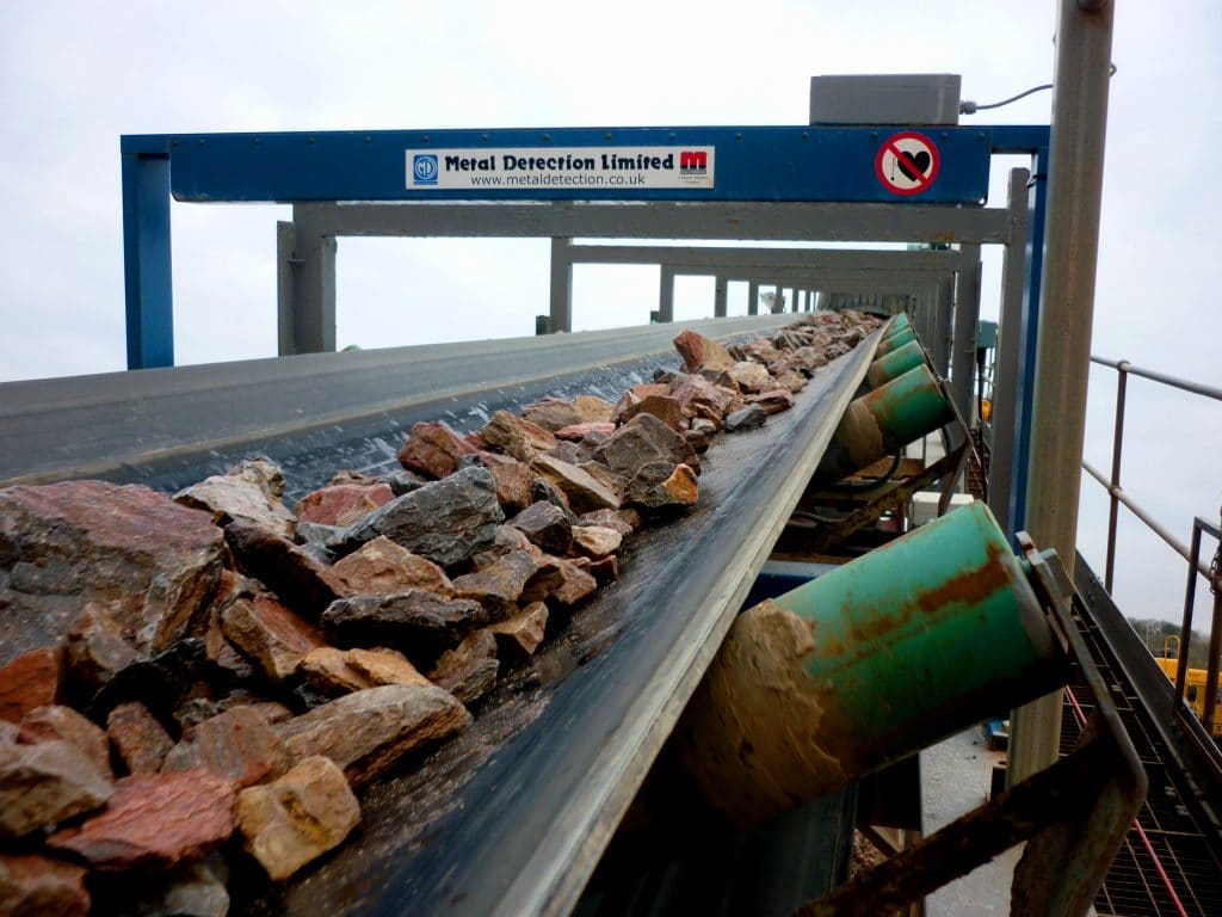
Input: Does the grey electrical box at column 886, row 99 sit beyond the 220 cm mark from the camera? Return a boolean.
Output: true
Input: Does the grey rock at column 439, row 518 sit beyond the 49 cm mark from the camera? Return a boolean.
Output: true
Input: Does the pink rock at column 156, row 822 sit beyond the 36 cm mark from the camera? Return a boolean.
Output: true
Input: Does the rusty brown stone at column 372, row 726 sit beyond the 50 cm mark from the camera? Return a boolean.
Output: true
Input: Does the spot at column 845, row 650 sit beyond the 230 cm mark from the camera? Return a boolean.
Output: false
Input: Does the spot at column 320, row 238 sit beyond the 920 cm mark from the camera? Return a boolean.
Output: false
